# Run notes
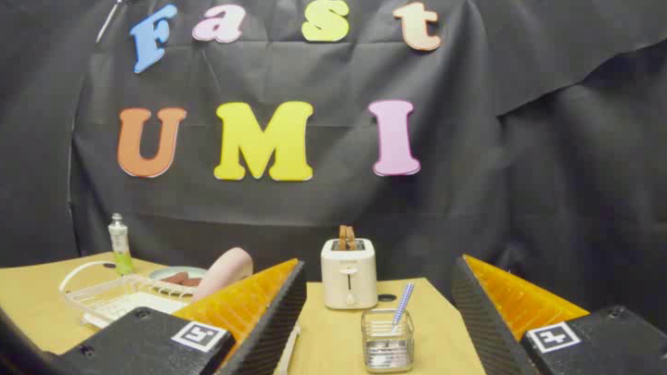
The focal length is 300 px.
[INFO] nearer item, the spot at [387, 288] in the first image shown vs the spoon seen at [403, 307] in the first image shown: The spoon seen at [403, 307] in the first image shown.
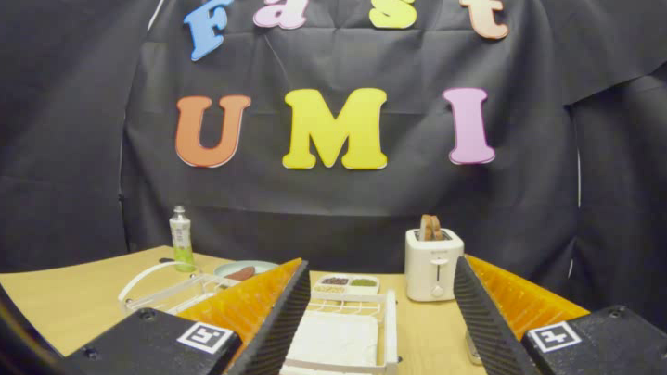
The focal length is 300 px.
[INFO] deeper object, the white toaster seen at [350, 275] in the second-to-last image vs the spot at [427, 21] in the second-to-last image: The spot at [427, 21] in the second-to-last image.
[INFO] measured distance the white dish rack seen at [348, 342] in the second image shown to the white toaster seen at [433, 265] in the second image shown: 278 millimeters.
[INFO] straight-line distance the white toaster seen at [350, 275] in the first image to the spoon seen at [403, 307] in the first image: 236 millimeters.
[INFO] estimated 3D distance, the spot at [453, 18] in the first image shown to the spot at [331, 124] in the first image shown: 786 millimeters.
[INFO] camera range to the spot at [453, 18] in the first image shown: 1026 millimeters.
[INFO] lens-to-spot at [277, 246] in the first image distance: 989 millimeters.
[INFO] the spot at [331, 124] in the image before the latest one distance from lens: 1032 millimeters.
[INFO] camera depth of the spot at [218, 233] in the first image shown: 981 millimeters.
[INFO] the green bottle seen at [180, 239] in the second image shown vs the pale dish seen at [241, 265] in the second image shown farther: The pale dish.
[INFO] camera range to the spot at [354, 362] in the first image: 407 millimeters.
